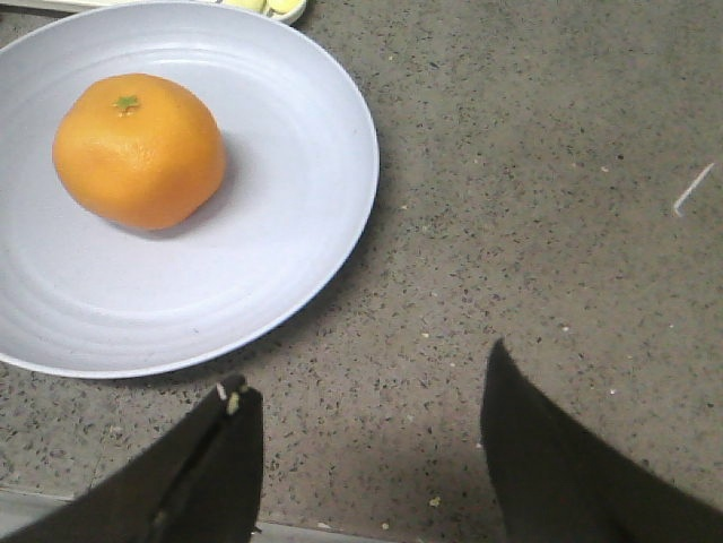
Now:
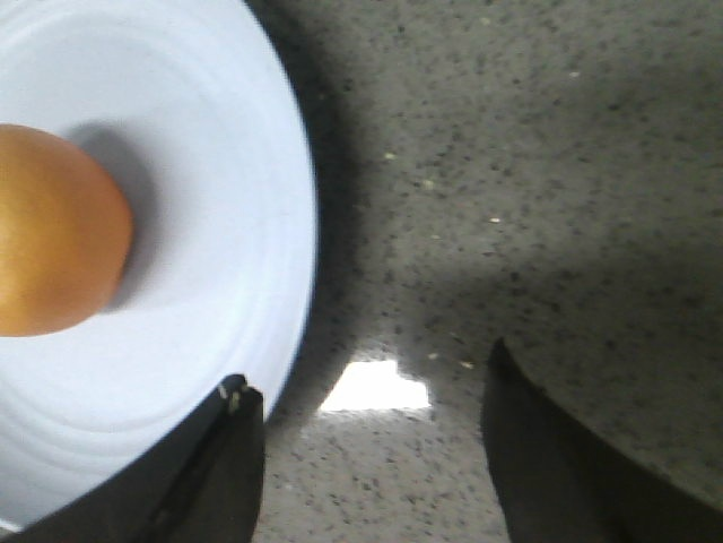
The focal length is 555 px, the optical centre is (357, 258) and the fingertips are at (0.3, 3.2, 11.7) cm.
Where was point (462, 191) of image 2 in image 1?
[444, 238]
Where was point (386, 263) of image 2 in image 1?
[386, 265]
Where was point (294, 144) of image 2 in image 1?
[355, 177]
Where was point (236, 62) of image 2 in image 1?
[329, 124]
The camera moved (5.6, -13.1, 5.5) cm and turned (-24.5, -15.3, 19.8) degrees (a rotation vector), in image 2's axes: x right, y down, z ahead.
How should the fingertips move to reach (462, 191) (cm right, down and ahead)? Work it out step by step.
Match in image 1: (444, 238)
Lens distortion: small
With the camera's turn undone = (444, 238) rotated by (24.5, 15.3, -19.8) degrees = (567, -96)
Parallax in y = -96 - 191 = -287 px
Pixels from centre = -96 - 258 = -354 px
Depth = (focal length * move down - pixels from centre * move ahead) / parallax = (555 * (-13.1) - (-354) * 5.5) / (-287) = (-7270.5 - (-1947)) / (-287) = -5323.5 / (-287) = 18.5 cm
Right of the camera = (x - centre x) * depth / focal length = (462 - 357) * 18.5 / 555 = 3.5 cm
Down from the camera = (y - centre y) * depth / focal length = (191 - 258) * 18.5 / 555 = -2.2 cm
Offset = (right, down, depth) - fingertips = (3.5, -2.2, 18.5) - (0.3, 3.2, 11.7) = (3.2, -5.4, 6.8) cm
Between the fingers? no
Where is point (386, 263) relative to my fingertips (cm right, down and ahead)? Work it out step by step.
Match in image 1: (386, 265)
Lens distortion: small
With the camera's turn undone = (386, 265) rotated by (24.5, 15.3, -19.8) degrees = (506, -31)
Parallax in y = -31 - 263 = -294 px
Pixels from centre = -31 - 258 = -289 px
Depth = (focal length * move down - pixels from centre * move ahead) / parallax = (555 * (-13.1) - (-289) * 5.5) / (-294) = (-7270.5 - (-1589.5)) / (-294) = -5681 / (-294) = 19.3 cm
Right of the camera = (x - centre x) * depth / focal length = (386 - 357) * 19.3 / 555 = 1.0 cm
Down from the camera = (y - centre y) * depth / focal length = (263 - 258) * 19.3 / 555 = 0.2 cm
Offset = (right, down, depth) - fingertips = (1.0, 0.2, 19.3) - (0.3, 3.2, 11.7) = (0.7, -3.0, 7.6) cm
Between the fingers? no
